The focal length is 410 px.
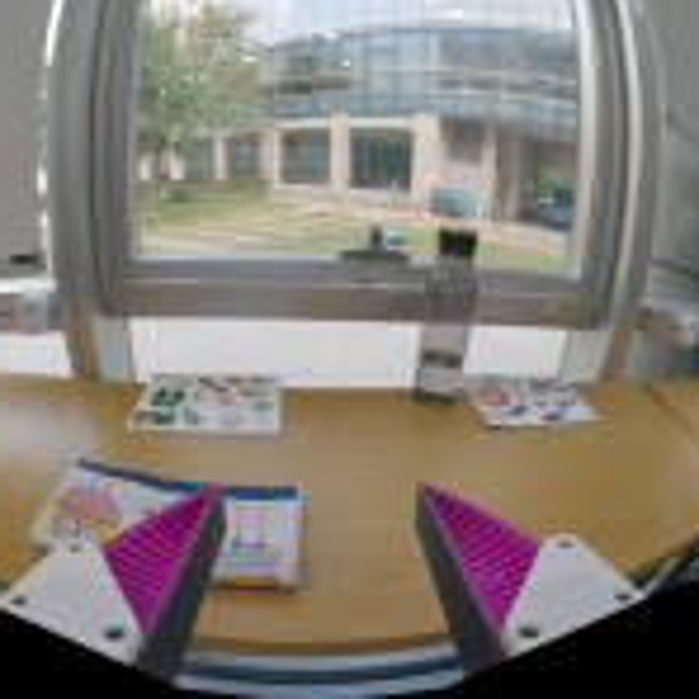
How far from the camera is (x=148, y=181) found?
568 millimetres

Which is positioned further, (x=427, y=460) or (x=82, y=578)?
(x=427, y=460)

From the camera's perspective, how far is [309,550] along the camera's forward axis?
35.6 cm

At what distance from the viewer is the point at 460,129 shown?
22.89 inches

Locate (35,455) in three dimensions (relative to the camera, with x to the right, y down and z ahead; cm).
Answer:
(-39.4, 14.3, 40.0)

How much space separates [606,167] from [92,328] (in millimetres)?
917

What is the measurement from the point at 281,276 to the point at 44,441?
1.422 feet

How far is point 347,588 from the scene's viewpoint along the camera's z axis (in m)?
0.320

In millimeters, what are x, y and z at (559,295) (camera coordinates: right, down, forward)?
(383, -93, 676)

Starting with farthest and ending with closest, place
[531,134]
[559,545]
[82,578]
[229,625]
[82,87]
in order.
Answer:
1. [531,134]
2. [82,87]
3. [229,625]
4. [559,545]
5. [82,578]

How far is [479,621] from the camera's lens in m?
0.077

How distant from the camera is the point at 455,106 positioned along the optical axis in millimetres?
563

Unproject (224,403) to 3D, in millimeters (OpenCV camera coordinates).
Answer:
(-175, 78, 563)

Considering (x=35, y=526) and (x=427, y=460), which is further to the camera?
(x=427, y=460)

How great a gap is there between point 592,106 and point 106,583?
83.7cm

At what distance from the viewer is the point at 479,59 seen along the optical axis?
1.729 ft

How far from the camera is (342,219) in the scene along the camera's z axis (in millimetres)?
630

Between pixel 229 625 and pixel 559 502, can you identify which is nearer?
pixel 229 625

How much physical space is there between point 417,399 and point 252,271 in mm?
320

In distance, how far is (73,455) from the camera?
0.418 metres

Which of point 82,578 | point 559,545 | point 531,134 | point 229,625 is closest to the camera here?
point 82,578

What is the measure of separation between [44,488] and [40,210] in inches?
15.47

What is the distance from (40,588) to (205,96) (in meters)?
0.655
